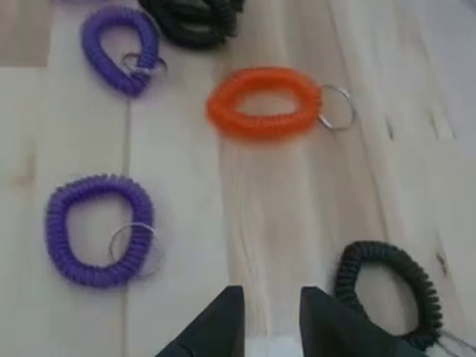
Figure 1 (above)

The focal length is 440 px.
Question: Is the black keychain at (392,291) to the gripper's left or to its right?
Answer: Right.

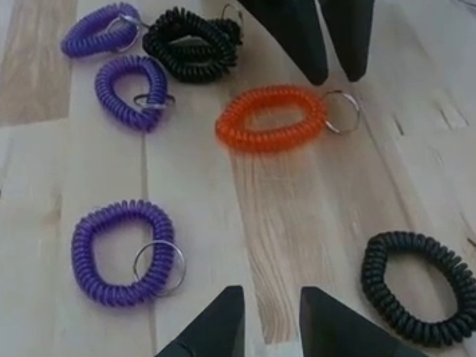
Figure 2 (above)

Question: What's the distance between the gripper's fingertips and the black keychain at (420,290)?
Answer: 10.4 cm.

